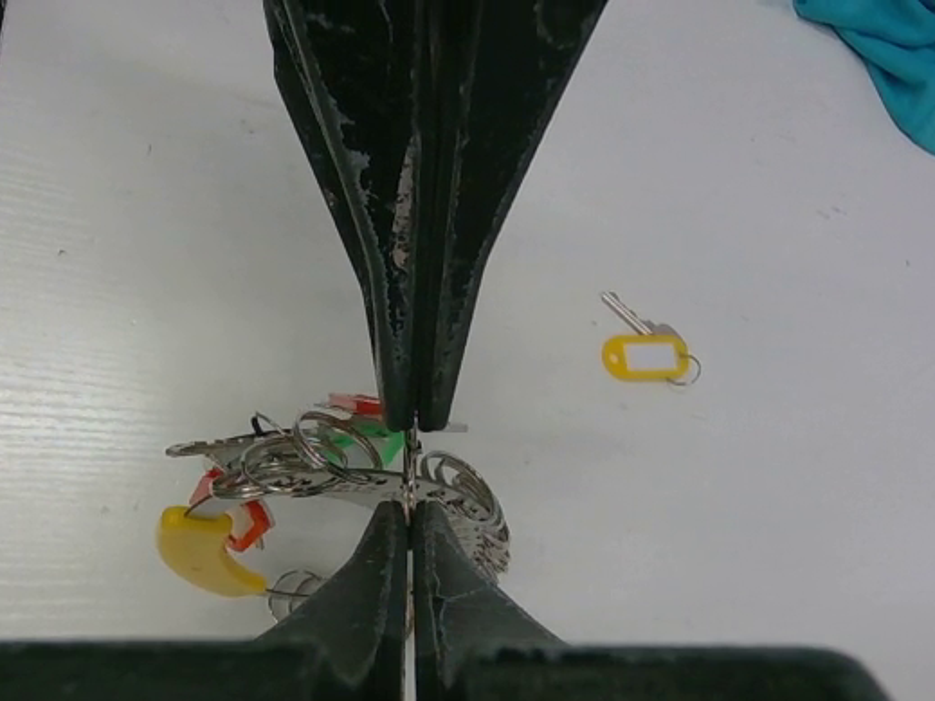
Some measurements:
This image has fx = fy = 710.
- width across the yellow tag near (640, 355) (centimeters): 2.4
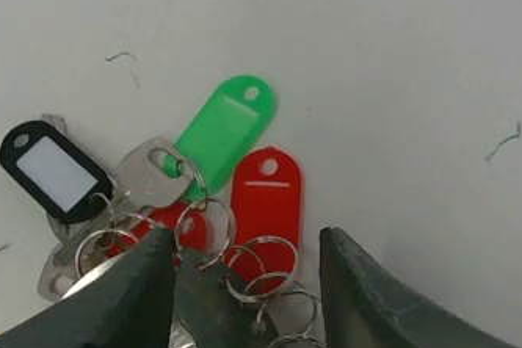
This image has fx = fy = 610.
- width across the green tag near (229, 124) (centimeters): 2.2
